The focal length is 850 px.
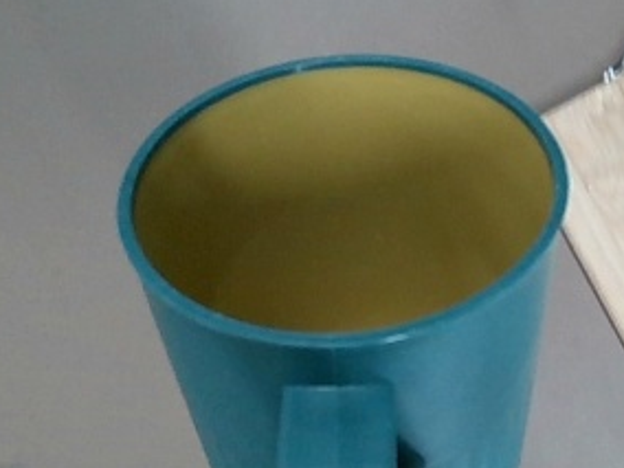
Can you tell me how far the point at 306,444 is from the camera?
125 mm

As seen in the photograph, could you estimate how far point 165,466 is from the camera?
51.9 centimetres

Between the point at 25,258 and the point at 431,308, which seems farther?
the point at 25,258

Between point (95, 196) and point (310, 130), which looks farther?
point (95, 196)

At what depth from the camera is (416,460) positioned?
14.8cm

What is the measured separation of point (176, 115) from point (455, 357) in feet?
0.254

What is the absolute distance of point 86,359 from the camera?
523 millimetres

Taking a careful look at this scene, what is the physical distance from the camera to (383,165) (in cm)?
19.0

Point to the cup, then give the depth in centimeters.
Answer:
(343, 277), 20.9 centimeters

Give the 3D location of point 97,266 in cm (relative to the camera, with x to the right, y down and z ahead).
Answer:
(-12.5, 2.0, 52.2)

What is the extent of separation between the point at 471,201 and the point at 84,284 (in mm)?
382

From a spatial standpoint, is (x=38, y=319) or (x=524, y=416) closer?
(x=524, y=416)

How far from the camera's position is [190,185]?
18.0cm

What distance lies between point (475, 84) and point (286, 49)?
354 mm

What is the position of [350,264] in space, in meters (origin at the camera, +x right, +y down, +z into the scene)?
(0.010, 0.007, 0.206)

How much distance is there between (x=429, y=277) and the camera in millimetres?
201

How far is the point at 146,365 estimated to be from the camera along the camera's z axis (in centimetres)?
52.0
